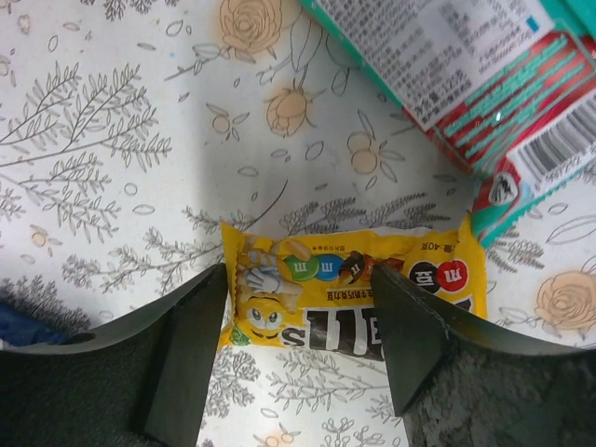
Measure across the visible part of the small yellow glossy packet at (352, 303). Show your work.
Actual size ~ 4.8 cm
Opposite edges: (350, 232), (354, 355)
Size in the image = sqrt((354 - 350)**2 + (355 - 232)**2) = 123 px
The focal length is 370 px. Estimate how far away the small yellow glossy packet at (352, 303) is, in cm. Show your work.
Depth = focal length * actual size / size in the image = 370 * 4.8 / 123 = 14.4 cm
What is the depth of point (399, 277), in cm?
12.4
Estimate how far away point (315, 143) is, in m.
0.154
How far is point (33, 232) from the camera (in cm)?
18.7
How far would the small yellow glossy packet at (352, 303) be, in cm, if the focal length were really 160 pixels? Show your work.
Depth = focal length * actual size / size in the image = 160 * 4.8 / 123 = 6.2 cm
